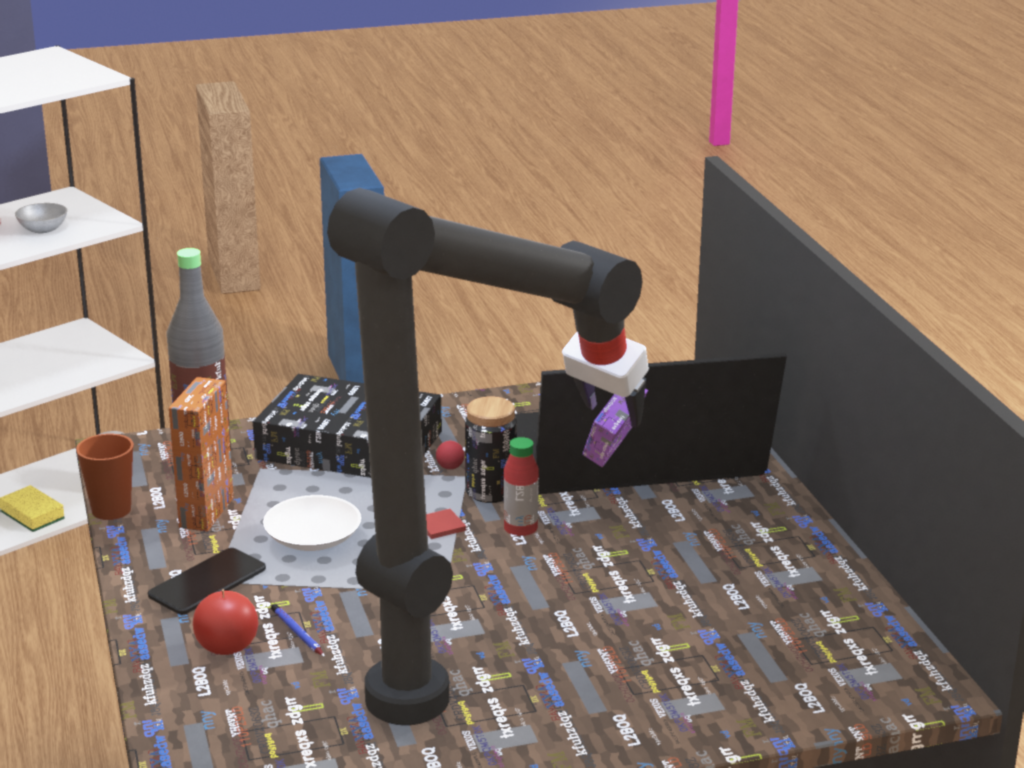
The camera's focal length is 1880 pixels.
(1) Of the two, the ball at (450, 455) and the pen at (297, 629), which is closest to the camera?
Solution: pen
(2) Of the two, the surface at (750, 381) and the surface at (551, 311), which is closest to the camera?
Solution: surface at (750, 381)
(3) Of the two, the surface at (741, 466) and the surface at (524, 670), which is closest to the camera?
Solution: surface at (524, 670)
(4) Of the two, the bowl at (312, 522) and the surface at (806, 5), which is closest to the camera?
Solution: bowl at (312, 522)
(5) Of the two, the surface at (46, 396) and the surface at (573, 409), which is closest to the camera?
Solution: surface at (573, 409)
